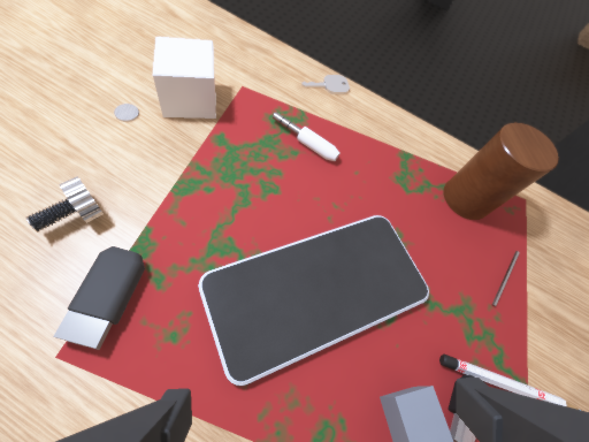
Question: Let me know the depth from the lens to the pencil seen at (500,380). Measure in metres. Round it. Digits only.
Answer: 0.21

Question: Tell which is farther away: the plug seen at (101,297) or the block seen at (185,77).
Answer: block

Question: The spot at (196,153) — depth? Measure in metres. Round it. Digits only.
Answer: 0.26

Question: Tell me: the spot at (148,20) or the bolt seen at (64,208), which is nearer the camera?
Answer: bolt seen at (64,208)

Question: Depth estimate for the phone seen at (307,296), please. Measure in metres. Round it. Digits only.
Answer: 0.22

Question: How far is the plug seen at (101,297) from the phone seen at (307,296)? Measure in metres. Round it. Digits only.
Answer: 0.12

